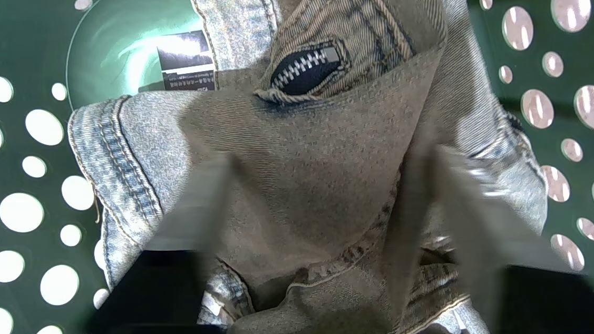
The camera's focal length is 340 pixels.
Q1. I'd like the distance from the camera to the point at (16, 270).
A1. 152 millimetres

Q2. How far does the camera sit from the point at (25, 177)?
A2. 165 millimetres

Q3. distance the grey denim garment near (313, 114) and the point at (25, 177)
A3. 143 millimetres

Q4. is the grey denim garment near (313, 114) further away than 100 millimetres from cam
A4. yes

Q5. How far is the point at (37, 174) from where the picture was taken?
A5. 171 millimetres

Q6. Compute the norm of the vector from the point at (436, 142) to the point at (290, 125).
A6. 63 millimetres

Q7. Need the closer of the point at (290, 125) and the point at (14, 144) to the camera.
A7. the point at (290, 125)

